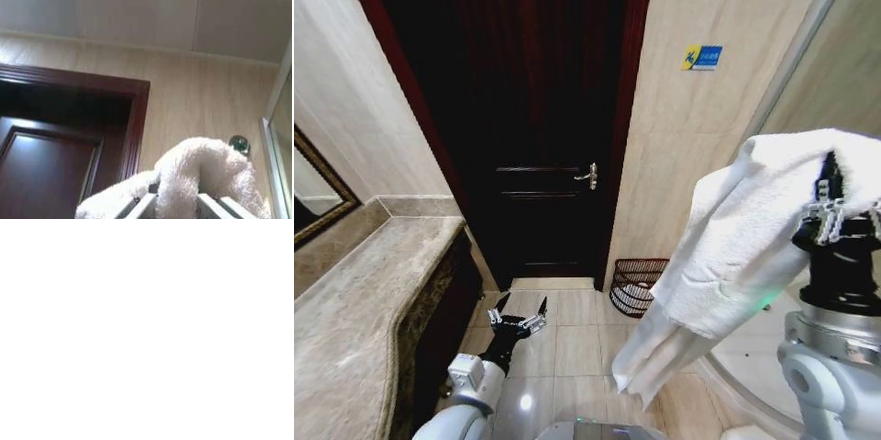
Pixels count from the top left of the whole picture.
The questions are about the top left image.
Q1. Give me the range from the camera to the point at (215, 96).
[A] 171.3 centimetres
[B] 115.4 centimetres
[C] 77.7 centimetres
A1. [B]

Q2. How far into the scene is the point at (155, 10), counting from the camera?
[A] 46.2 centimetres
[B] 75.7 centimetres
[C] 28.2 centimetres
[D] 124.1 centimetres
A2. [D]

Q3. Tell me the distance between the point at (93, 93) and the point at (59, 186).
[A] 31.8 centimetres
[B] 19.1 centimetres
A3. [A]

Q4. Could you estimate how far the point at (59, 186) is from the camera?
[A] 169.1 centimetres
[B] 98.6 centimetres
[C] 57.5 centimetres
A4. [B]

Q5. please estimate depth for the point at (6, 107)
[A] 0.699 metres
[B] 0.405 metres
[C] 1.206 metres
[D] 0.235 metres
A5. [C]

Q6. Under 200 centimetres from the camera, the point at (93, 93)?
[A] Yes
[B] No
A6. [A]

